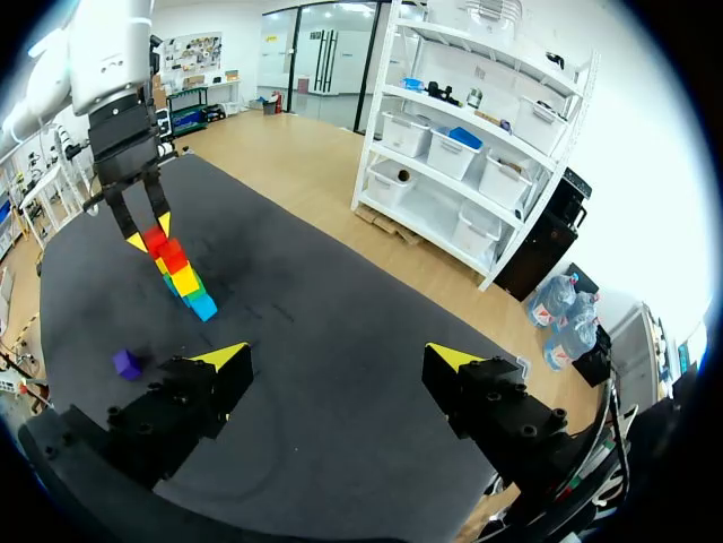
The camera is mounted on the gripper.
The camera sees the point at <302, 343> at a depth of 1.0 feet.
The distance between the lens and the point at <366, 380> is 1.0 feet.
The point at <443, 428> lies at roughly 0.8 feet from the camera.
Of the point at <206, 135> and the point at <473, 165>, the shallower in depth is the point at <473, 165>.
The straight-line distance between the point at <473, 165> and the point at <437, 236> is 1.8 feet.
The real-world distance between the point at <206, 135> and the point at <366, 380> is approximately 11.5 feet.
